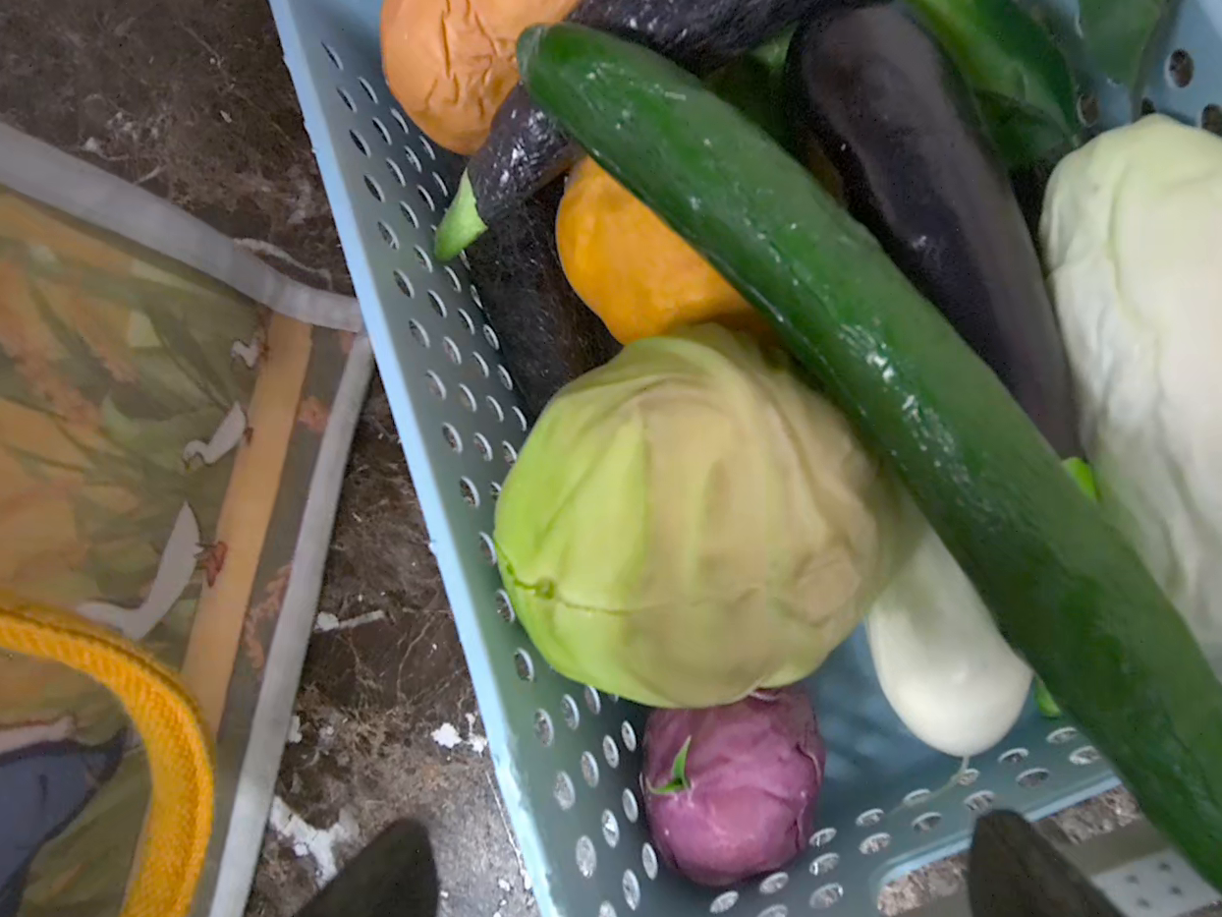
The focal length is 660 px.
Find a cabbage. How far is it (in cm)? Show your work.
Pixel: (695, 510)
Opposite edges: (552, 665), (820, 397)
Span in the image = √((820 - 552)² + (665 - 397)²) = 379 px
Real span ≈ 8.0 cm
Depth = focal length × real span / span in the image = 660 × 8.0 / 379 = 13.9 cm
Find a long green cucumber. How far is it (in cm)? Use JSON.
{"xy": [1082, 608], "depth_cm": 11.6}
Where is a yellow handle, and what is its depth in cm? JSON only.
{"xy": [185, 813], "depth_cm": 18.2}
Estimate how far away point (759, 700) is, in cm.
17.6
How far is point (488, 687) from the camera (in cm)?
15.2
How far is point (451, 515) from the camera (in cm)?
16.2
